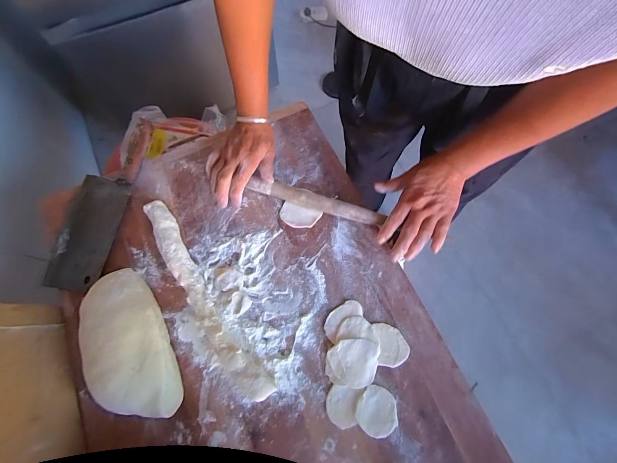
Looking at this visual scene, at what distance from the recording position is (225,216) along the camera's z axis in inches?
19.70

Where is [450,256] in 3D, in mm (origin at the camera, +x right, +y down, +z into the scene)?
(505, 90, 1092)

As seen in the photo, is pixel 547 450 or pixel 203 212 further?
pixel 547 450

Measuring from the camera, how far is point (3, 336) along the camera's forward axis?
37.7 cm

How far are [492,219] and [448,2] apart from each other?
3.517ft

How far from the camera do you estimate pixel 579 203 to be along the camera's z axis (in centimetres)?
109.8

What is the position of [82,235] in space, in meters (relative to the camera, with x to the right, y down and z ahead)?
(-0.360, 0.006, 0.491)

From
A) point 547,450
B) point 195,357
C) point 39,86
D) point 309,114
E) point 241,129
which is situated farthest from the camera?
point 39,86

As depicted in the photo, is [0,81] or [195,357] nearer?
[195,357]

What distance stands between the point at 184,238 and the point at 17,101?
3.052ft

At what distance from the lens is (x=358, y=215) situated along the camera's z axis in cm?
47.2

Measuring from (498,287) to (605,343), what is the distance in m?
0.348

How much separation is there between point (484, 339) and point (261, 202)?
3.006 feet

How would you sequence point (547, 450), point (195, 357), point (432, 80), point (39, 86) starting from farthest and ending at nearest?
point (39, 86), point (547, 450), point (195, 357), point (432, 80)

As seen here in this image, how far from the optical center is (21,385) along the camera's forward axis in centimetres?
37.1

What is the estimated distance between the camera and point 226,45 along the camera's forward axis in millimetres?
415

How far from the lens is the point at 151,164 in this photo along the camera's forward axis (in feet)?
1.747

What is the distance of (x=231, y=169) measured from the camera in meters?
0.478

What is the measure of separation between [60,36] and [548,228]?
1603 millimetres

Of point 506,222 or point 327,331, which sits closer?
point 327,331

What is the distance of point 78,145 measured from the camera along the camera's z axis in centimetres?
116.4

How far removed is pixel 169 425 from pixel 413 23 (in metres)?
0.517

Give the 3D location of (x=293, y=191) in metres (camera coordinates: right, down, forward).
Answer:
(-0.023, -0.063, 0.486)
